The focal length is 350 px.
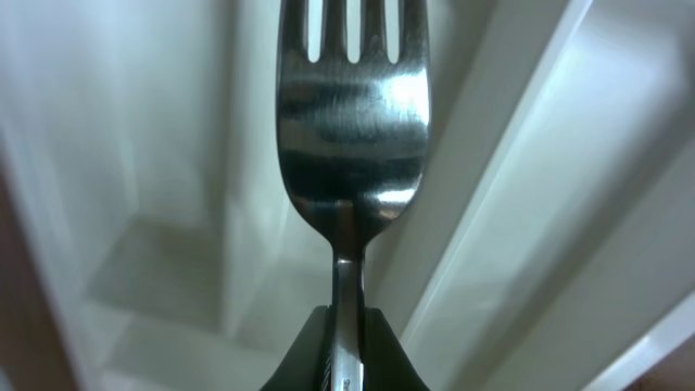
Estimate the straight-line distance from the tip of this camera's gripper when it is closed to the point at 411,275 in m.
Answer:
0.124

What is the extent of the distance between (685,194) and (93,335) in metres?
0.371

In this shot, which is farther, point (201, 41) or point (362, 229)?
point (201, 41)

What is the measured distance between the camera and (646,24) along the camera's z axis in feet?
0.469

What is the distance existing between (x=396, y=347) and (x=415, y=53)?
0.061 m

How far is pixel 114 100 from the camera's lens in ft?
0.646

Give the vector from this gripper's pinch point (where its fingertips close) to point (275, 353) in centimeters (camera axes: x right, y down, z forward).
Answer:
(-4.6, 7.2, 14.2)

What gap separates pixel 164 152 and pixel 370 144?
172 millimetres

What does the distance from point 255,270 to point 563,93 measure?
0.665 ft

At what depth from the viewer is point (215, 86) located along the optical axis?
0.182 m

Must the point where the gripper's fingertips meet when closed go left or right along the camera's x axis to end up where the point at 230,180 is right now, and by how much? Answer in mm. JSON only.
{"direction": "left", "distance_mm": 67}

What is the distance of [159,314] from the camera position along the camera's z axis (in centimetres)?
23.6

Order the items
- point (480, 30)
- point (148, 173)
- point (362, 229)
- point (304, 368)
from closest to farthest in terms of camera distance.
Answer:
1. point (304, 368)
2. point (362, 229)
3. point (480, 30)
4. point (148, 173)

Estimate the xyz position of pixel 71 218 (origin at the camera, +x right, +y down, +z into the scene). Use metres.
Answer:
(-0.156, 0.014, 0.199)

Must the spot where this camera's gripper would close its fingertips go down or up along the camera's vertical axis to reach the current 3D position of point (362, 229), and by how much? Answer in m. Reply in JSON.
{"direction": "up", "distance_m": 0.026}

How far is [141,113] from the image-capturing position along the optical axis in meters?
0.199

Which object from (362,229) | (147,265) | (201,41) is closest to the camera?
(362,229)

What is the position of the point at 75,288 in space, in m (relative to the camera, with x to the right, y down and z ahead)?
(-0.172, 0.060, 0.223)

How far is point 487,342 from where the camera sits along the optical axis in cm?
25.0

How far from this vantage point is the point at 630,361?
0.181 metres

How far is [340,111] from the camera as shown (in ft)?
0.248

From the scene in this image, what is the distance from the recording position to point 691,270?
163mm

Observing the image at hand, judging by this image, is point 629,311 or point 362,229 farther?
point 629,311

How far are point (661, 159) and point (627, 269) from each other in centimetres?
5.9

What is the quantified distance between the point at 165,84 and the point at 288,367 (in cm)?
17.6

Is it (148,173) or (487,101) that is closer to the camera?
(487,101)

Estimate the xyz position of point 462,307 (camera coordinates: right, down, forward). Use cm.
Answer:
(8.1, 7.8, 24.2)
